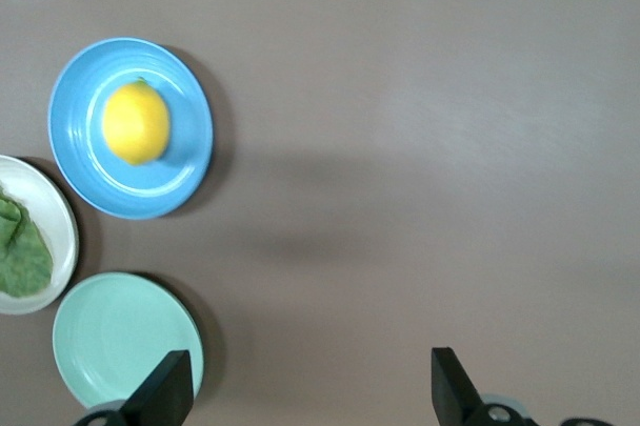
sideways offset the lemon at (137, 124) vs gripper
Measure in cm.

Left 19.2 cm.

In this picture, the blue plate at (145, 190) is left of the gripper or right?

Left.

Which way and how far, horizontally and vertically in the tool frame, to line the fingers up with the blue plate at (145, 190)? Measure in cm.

Left 21.2 cm, up 4.1 cm.

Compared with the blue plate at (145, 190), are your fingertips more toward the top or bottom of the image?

Bottom.

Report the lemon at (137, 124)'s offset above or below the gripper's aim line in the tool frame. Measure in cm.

Up 11.3 cm.

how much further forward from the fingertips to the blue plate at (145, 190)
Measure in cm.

31.8 cm.

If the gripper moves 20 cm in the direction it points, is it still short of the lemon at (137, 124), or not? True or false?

True.

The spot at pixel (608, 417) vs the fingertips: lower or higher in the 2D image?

Lower.

